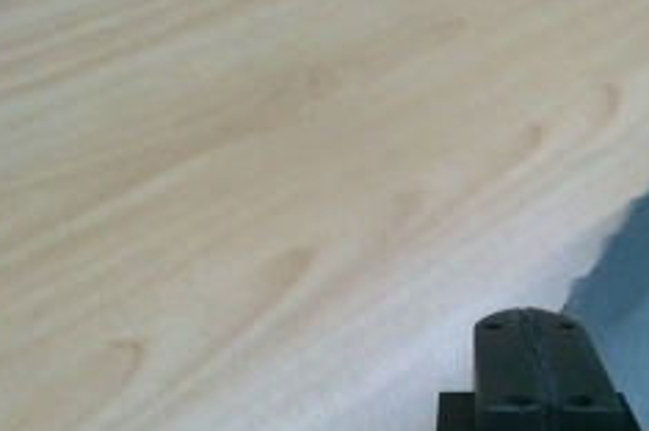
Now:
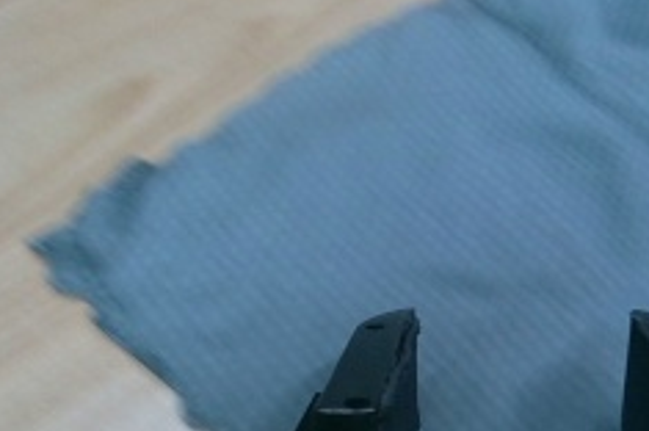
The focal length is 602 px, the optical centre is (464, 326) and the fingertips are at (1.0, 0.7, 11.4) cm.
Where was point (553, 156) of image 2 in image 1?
out of view
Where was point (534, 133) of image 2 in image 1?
out of view
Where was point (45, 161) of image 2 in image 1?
[225, 325]
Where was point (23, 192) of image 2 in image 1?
[206, 355]
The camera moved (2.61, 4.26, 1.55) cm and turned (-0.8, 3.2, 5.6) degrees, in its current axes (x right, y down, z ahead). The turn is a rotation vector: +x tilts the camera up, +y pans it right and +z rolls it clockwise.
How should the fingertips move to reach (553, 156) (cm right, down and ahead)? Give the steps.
In image 1: out of view, so can't triangulate
Depth ≈ 14.4 cm
Right of the camera = (x - centre x) × depth / focal length = (553 - 464) × 14.4 / 602 = 2.1 cm
Down from the camera = (y - centre y) × depth / focal length = (156 - 326) × 14.4 / 602 = -4.1 cm
From the fingertips = (right, down, depth) - fingertips = (2.1, -4.1, 14.4) - (1.0, 0.7, 11.4) = (1.1, -4.8, 3.0) cm
Between the fingers? no
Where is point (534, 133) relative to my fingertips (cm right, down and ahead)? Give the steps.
In image 1: out of view, so can't triangulate
Depth ≈ 14.7 cm
Right of the camera = (x - centre x) × depth / focal length = (534 - 464) × 14.7 / 602 = 1.7 cm
Down from the camera = (y - centre y) × depth / focal length = (133 - 326) × 14.7 / 602 = -4.7 cm
From the fingertips = (right, down, depth) - fingertips = (1.7, -4.7, 14.7) - (1.0, 0.7, 11.4) = (0.7, -5.4, 3.3) cm
Between the fingers? no
